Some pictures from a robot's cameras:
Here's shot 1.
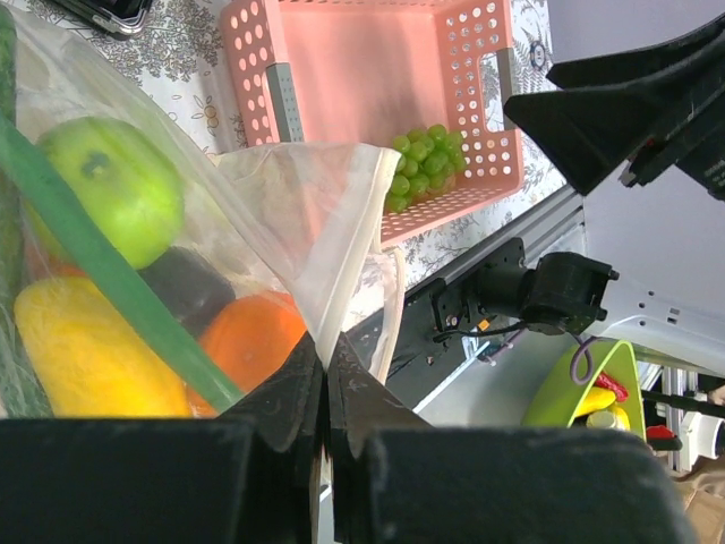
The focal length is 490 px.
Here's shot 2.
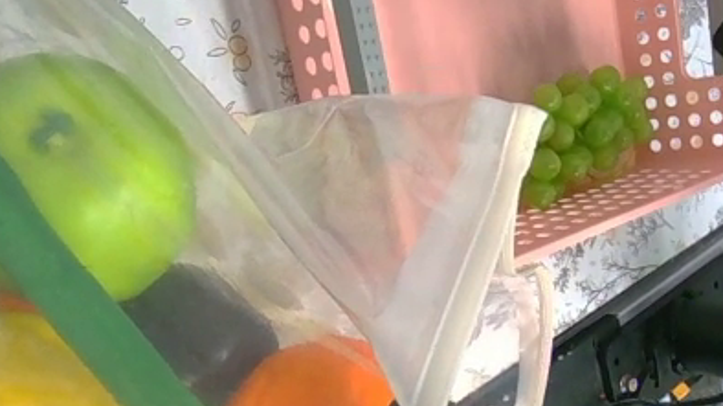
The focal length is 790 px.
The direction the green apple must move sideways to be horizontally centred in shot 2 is right.
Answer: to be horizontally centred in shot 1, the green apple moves right.
